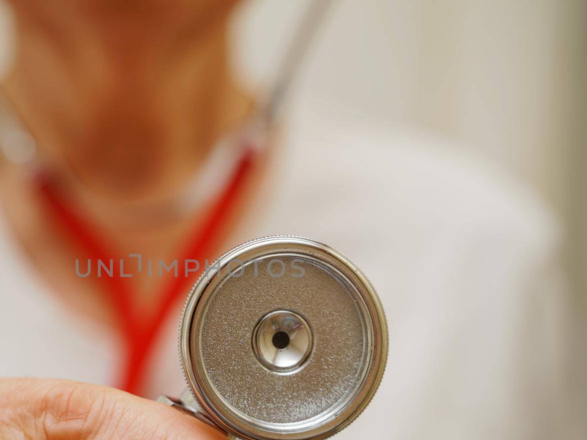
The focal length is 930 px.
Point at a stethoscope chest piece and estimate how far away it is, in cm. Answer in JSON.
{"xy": [281, 342], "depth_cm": 20.2}
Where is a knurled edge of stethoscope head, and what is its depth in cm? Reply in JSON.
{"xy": [381, 348], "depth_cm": 20.0}
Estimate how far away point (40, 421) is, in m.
0.215
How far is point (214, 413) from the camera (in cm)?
20.1
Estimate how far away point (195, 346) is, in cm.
20.0
